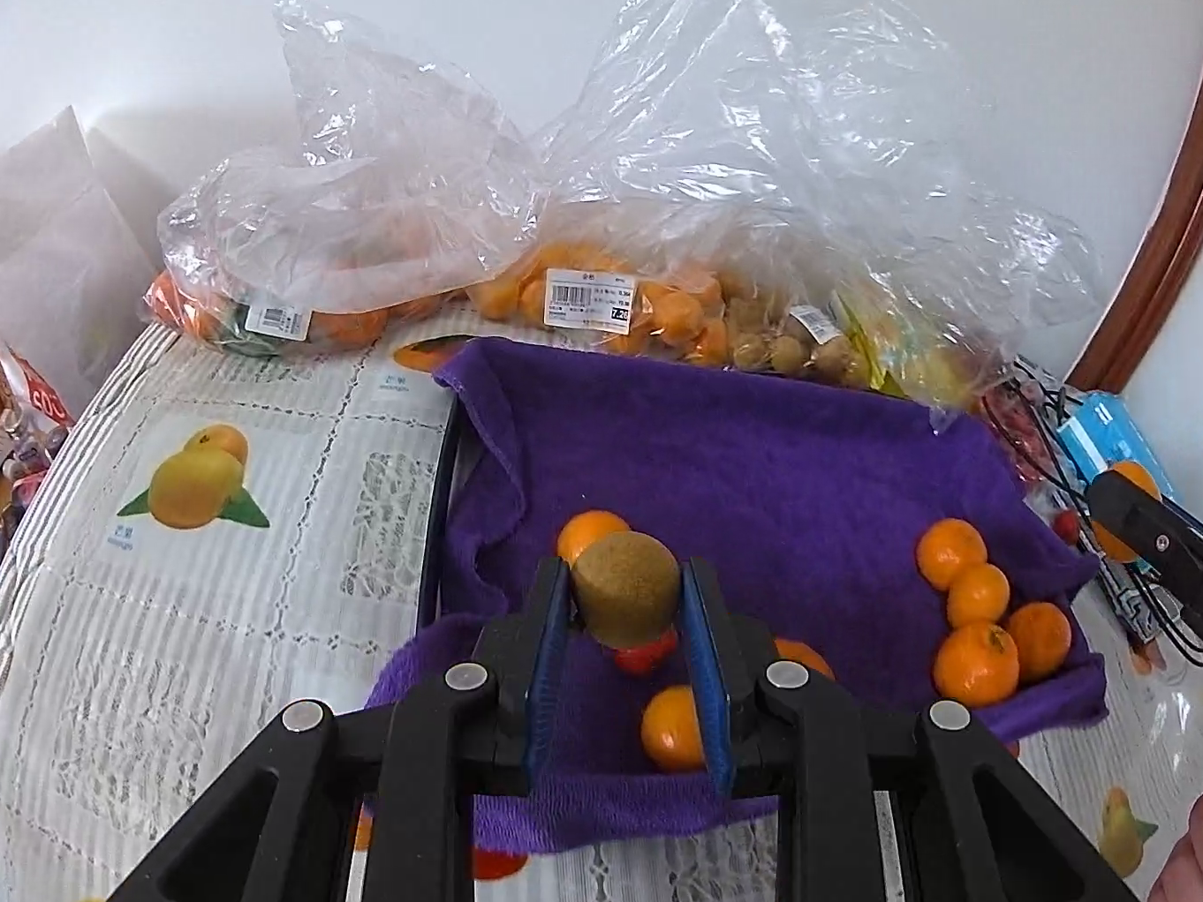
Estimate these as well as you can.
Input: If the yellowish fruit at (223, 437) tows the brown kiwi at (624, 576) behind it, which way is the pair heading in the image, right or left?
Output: Left.
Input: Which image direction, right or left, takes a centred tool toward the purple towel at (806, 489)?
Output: Right.
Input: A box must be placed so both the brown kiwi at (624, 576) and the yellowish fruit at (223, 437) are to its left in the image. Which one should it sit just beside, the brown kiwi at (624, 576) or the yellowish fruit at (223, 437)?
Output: The brown kiwi.
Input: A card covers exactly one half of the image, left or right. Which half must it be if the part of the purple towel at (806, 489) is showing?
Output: Left.
